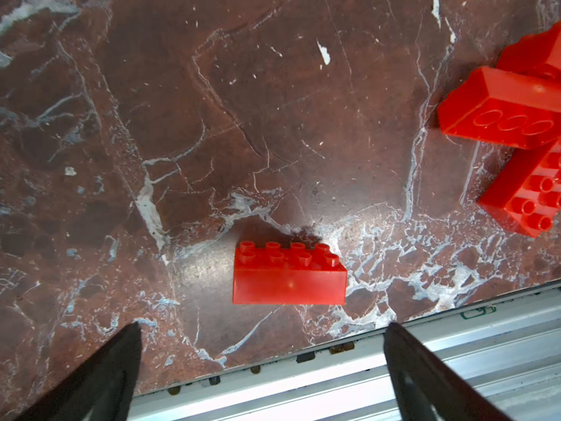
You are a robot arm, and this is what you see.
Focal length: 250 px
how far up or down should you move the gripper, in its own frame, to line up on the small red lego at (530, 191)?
0.8 inches up
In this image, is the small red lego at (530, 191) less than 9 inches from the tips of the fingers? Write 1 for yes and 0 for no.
1
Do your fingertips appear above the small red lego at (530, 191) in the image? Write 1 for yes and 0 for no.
0
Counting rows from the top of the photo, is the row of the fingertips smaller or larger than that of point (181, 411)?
smaller
